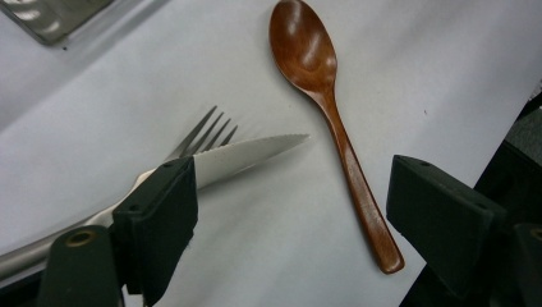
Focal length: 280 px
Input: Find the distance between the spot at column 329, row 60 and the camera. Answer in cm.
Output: It's about 18.0 cm away.
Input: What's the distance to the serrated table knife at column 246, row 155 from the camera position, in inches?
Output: Around 6.1 in.
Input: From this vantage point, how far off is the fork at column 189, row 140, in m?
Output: Roughly 0.172 m.
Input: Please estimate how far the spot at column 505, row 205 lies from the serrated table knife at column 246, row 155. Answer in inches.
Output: The distance is about 9.1 in.
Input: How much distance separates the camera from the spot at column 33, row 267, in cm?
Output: Its depth is about 14.2 cm.
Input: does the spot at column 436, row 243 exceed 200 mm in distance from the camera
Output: no
